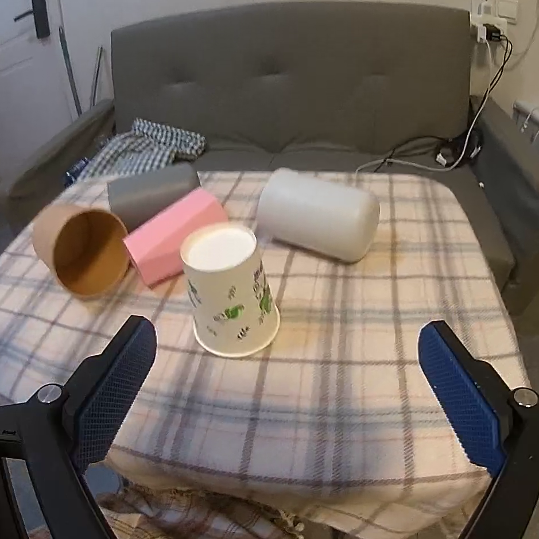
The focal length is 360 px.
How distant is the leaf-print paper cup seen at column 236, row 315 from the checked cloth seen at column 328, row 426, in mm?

98 mm

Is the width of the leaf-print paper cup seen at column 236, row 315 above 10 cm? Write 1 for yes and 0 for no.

0

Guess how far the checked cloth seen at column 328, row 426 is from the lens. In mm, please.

202 mm

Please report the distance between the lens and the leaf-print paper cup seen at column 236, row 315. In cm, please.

23.5 cm

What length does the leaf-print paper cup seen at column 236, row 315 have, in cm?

10.1 cm

